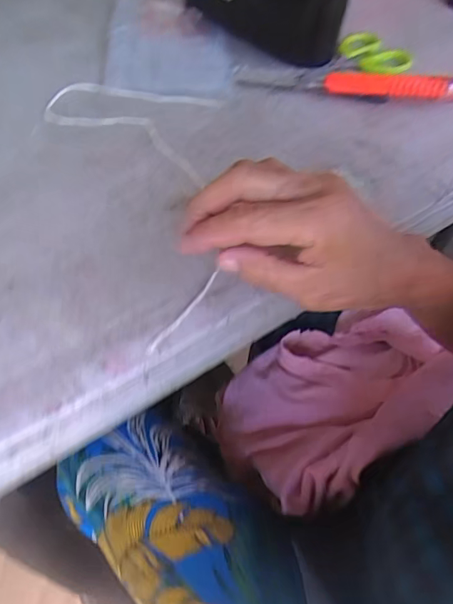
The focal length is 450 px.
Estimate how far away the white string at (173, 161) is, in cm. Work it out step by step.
Edges: (67, 86), (175, 330)
True size: about 19.4 cm
Apparent size = sqrt((175 - 67)^2 + (330 - 86)^2) = 267 px
Distance = focal length * true size / apparent size = 450 * 19.4 / 267 = 32.7 cm
